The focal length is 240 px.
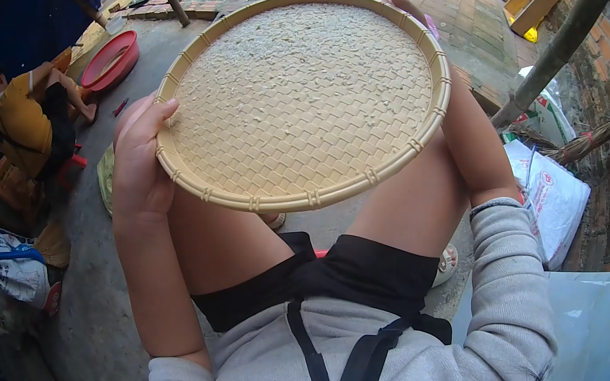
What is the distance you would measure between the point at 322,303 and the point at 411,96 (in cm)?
27.0

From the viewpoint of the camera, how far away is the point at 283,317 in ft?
0.86

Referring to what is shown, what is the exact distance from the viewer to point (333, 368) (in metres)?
0.18

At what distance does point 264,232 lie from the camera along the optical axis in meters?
0.37

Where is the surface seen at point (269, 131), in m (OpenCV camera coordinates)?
(-0.026, -0.044, 0.176)

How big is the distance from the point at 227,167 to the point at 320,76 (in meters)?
0.11

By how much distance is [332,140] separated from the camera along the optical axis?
0.17 metres

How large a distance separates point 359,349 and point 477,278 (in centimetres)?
15.8

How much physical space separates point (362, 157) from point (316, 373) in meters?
0.19

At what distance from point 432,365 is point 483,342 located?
51 mm

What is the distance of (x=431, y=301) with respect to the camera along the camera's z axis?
1.972 feet

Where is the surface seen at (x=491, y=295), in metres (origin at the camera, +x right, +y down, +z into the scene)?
(0.186, 0.106, 0.174)

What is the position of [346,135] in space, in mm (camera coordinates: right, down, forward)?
(29, -38, 165)

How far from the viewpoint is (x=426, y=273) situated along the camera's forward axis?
34.0cm

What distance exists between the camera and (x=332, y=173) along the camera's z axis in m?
0.16

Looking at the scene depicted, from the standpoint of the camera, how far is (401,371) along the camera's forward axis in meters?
0.15

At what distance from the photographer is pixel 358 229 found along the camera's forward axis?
0.40 metres
